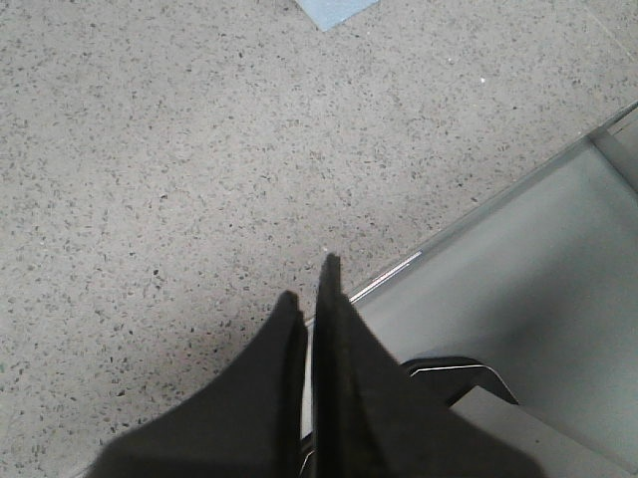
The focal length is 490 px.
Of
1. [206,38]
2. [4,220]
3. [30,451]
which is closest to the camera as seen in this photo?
[30,451]

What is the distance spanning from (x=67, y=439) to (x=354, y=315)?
192mm

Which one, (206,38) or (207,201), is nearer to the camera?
(207,201)

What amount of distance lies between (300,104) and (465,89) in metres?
0.107

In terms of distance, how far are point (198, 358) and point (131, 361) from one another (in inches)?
1.25

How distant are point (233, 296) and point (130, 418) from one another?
73 millimetres

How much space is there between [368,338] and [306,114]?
22.3 cm

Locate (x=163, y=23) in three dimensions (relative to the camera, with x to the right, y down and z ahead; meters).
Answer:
(-0.097, -0.120, 0.305)

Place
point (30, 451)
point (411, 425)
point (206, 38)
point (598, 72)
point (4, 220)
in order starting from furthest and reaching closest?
point (598, 72) > point (206, 38) > point (4, 220) > point (30, 451) > point (411, 425)

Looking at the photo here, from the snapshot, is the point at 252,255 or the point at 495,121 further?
the point at 495,121

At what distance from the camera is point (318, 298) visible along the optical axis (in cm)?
11.8

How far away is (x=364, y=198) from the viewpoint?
28.1 cm

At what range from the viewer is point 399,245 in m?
0.274

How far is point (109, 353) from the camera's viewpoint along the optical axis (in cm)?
23.8

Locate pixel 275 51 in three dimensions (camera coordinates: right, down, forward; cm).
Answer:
(-2.8, -10.4, 30.8)

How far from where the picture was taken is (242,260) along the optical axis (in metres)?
0.261

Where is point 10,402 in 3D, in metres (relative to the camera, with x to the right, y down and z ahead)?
(-0.142, 0.085, 0.226)

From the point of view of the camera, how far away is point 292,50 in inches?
12.19

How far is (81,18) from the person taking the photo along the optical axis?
0.300 metres

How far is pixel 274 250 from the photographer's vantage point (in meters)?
0.265

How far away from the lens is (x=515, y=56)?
329mm

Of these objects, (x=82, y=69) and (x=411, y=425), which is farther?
(x=82, y=69)
